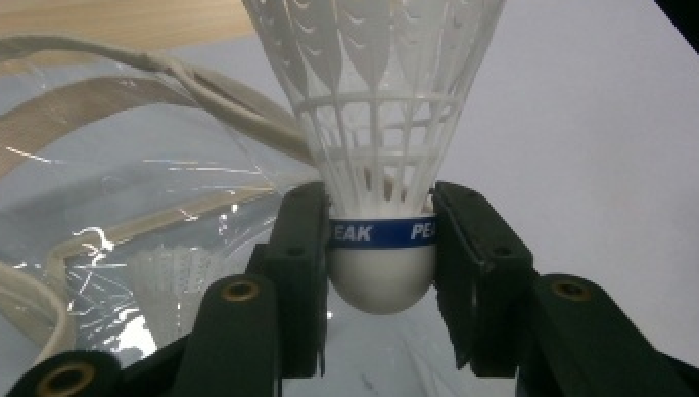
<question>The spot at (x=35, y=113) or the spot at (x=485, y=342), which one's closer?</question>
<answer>The spot at (x=485, y=342).</answer>
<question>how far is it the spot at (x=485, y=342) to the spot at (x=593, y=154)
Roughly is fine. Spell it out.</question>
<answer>Forty-three centimetres.</answer>
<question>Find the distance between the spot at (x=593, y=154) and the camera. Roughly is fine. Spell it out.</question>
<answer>Forty-four centimetres.</answer>
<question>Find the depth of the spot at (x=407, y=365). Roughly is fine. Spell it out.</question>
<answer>Thirty-two centimetres.</answer>
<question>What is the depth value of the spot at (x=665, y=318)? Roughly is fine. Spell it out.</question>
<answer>Thirty-nine centimetres.</answer>
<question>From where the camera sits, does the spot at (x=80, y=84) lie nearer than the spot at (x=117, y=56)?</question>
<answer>No.</answer>
